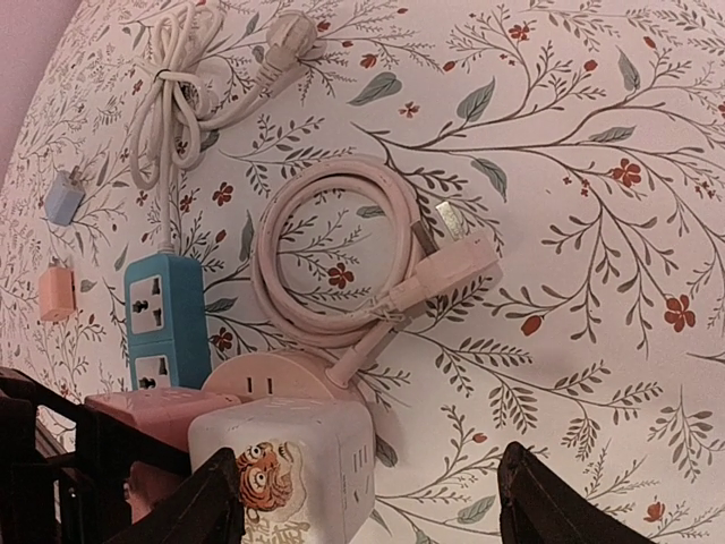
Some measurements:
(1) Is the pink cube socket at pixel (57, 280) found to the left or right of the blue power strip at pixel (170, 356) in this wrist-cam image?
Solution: left
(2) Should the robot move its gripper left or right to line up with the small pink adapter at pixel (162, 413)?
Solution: left
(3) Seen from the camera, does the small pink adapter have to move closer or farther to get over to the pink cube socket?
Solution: farther
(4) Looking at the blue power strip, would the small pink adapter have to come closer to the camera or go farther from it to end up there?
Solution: farther
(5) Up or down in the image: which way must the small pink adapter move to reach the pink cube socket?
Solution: up
